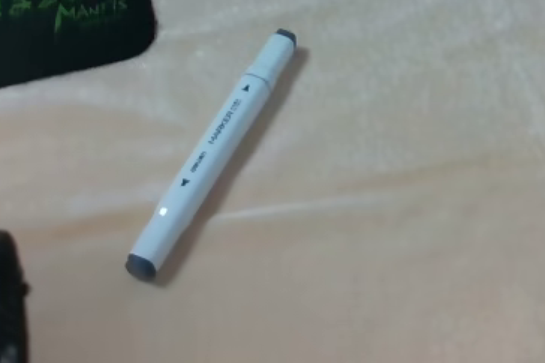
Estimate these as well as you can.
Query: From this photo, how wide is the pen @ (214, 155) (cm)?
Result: 1.7 centimeters.
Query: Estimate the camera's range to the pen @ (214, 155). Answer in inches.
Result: 16.7 inches.
